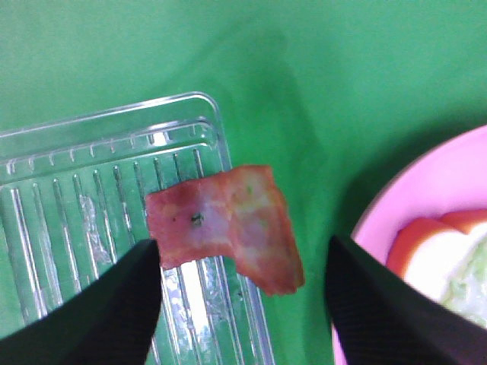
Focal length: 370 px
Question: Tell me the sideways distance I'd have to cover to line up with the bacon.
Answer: Just about 0.7 in to the left.

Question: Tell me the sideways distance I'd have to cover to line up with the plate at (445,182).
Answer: Just about 4.3 in to the right.

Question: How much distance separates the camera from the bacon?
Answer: Somewhere near 8.1 in.

